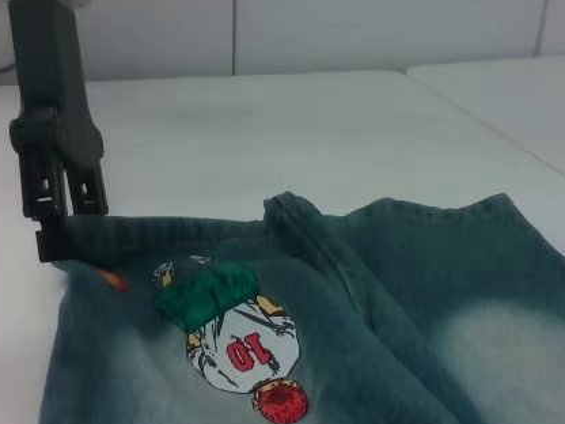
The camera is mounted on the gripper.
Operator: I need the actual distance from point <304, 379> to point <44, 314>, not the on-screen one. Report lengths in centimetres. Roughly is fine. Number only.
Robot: 16
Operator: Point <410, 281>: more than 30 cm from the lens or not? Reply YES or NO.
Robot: YES
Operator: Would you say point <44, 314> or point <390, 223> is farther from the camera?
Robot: point <390, 223>
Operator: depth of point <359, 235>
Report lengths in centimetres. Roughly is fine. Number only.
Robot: 53
